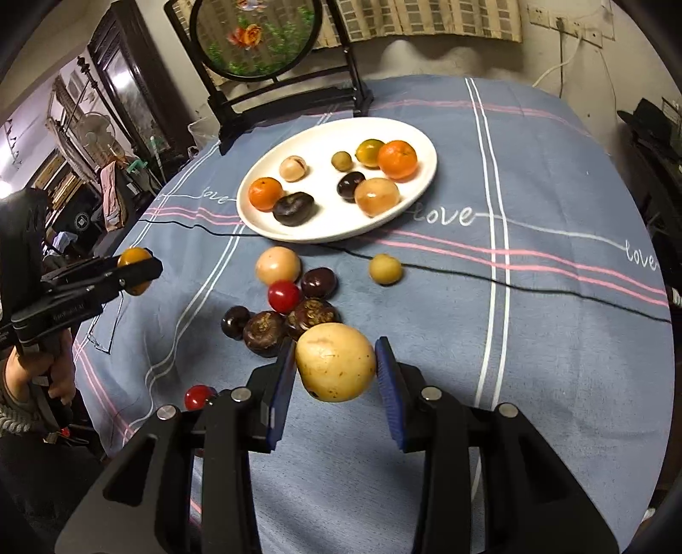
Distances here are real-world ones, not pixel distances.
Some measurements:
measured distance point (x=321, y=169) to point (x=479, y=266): 0.251 m.
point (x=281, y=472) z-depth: 0.159 m.
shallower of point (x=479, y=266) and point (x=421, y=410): Point (x=421, y=410).
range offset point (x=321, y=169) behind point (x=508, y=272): 0.160 m.
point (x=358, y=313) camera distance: 0.220 m.
